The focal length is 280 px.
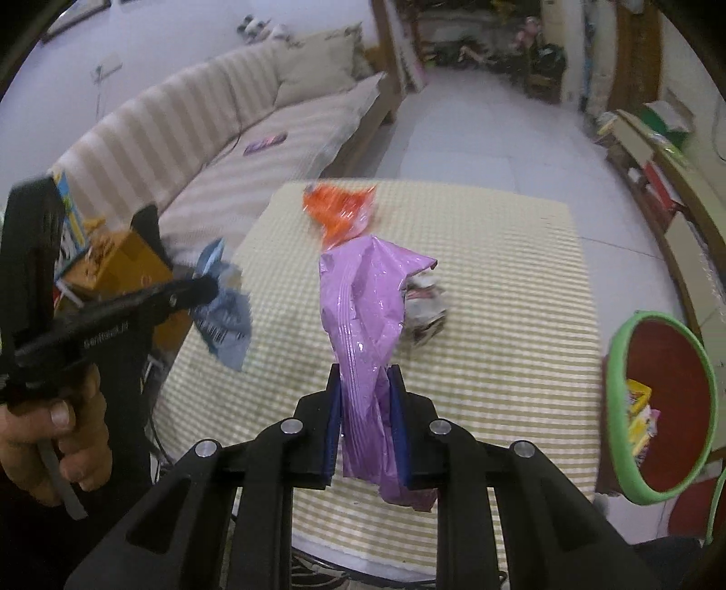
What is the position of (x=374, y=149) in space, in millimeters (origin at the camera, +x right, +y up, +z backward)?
(65, 911, -1451)

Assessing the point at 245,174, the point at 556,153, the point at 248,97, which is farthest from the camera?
the point at 556,153

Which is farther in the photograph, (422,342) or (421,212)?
(421,212)

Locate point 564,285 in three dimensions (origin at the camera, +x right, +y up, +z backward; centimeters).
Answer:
(25.8, 2.6, -29.1)

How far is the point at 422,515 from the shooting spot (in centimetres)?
19.5

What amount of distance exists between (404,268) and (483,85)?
3363 millimetres

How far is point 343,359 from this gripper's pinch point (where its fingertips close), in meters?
0.027

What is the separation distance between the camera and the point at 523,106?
168.8cm

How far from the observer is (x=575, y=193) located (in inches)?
39.50

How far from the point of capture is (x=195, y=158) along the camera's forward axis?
0.865 m

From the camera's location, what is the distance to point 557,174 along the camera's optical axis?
3.599ft

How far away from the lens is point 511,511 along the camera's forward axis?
51 millimetres

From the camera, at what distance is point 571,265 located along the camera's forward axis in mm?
303

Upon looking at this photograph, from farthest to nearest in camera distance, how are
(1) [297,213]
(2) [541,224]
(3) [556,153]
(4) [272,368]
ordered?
(3) [556,153]
(1) [297,213]
(2) [541,224]
(4) [272,368]

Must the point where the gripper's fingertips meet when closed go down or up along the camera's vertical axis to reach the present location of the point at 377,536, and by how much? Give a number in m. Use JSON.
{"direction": "down", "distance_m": 0.177}

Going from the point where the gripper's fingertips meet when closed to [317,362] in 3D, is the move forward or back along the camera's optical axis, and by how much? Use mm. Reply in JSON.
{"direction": "forward", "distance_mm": 170}

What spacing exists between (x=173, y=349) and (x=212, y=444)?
0.463 meters

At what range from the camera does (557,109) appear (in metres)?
1.656

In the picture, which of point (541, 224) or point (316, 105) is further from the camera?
point (316, 105)

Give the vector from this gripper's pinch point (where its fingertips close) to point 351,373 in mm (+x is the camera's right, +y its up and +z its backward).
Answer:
(-6, 11, 25)

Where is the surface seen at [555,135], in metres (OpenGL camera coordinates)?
(1.356, 1.203, -1.347)

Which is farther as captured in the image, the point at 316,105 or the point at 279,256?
the point at 316,105

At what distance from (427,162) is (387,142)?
1.215 feet

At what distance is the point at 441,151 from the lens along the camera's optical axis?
1335 mm

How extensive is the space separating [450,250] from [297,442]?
328 mm

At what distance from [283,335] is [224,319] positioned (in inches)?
6.70

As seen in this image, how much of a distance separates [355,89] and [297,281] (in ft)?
4.353
